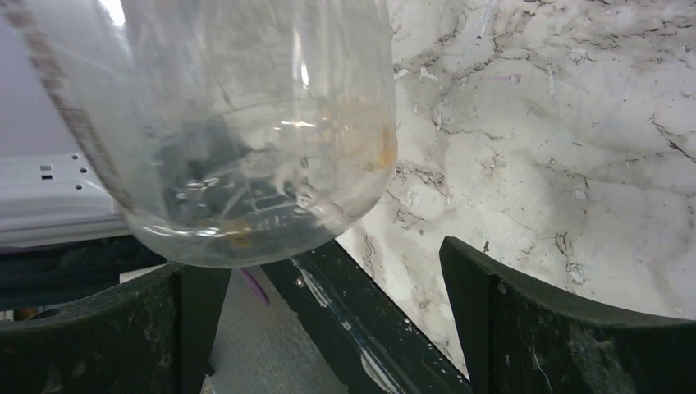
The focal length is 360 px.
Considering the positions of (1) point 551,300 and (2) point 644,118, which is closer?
(1) point 551,300

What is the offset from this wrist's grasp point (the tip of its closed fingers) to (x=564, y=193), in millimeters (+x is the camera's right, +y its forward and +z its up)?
(125, 47, 22)

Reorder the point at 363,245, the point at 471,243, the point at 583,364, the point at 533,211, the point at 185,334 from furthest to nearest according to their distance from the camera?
the point at 363,245
the point at 471,243
the point at 533,211
the point at 185,334
the point at 583,364

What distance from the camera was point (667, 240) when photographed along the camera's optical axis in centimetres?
16.5

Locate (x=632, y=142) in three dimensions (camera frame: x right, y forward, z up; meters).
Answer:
(0.137, 0.172, 0.028)

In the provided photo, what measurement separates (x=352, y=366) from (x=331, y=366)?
0.119 ft

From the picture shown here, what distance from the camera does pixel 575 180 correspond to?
19.1cm

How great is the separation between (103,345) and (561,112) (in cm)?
22.0

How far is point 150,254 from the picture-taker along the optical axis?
32.93 inches

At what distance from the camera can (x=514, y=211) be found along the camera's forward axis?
0.717ft

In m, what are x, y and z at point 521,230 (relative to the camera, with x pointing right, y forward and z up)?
(0.104, 0.216, -0.019)

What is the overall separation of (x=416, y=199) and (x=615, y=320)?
21.4 cm

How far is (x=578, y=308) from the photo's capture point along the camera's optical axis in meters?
0.07

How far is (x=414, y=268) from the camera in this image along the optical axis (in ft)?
0.93

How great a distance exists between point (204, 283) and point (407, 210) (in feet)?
0.62

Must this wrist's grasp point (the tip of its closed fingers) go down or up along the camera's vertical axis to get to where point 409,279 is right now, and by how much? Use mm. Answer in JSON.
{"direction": "down", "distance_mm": 46}

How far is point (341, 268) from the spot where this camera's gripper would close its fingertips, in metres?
0.21

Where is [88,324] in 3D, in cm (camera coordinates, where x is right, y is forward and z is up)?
(-4.9, 6.6, -2.3)

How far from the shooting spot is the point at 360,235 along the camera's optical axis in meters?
0.33

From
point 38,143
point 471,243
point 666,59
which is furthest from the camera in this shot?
point 38,143

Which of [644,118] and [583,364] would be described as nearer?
[583,364]

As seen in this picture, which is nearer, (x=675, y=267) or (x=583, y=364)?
(x=583, y=364)

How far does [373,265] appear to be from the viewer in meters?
0.32

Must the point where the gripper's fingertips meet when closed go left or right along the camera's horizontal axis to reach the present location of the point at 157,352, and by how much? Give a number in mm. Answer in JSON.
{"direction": "left", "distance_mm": 42}

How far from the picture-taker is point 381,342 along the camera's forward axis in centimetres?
31.9

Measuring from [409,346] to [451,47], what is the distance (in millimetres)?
232

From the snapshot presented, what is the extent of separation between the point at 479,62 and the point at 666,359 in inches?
8.39
